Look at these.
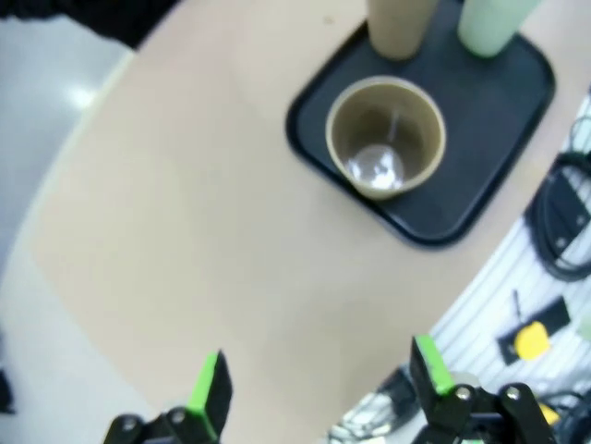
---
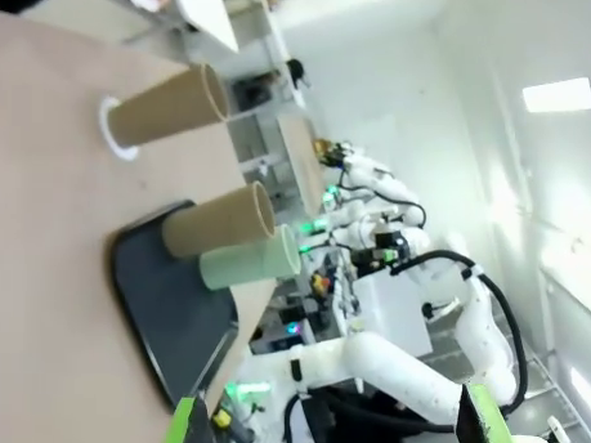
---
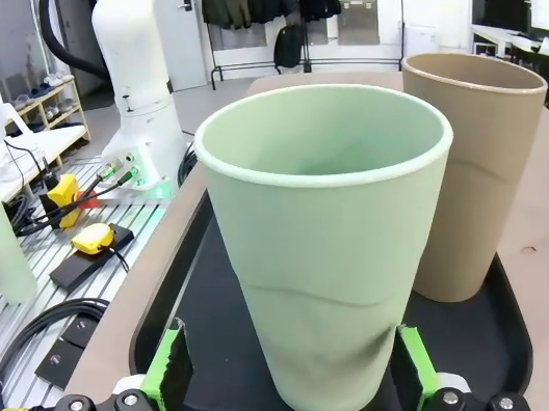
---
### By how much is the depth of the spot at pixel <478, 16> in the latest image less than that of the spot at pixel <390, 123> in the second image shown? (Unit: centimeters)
186.9 centimeters

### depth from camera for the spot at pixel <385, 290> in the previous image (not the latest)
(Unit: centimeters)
Approximately 278.2 centimeters

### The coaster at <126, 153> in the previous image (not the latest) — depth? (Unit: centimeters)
Approximately 65.4 centimeters

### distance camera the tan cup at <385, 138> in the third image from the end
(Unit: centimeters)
Approximately 37.1 centimeters

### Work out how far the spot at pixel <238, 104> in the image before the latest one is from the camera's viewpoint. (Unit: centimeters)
Approximately 502.7 centimeters

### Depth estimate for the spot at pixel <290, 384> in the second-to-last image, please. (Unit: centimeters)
Approximately 111.8 centimeters

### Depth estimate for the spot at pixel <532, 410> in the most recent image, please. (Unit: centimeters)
Approximately 16.4 centimeters

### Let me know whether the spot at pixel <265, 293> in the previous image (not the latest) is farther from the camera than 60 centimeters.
Yes

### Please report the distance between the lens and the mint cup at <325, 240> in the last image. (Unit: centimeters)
Approximately 10.1 centimeters

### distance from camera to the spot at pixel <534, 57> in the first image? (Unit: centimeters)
Approximately 33.3 centimeters

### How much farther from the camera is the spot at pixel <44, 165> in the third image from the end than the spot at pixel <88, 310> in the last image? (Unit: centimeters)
118.3 centimeters

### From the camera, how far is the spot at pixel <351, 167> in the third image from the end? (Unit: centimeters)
Approximately 38.6 centimeters

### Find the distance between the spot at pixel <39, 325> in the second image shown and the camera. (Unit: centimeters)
Approximately 39.1 centimeters

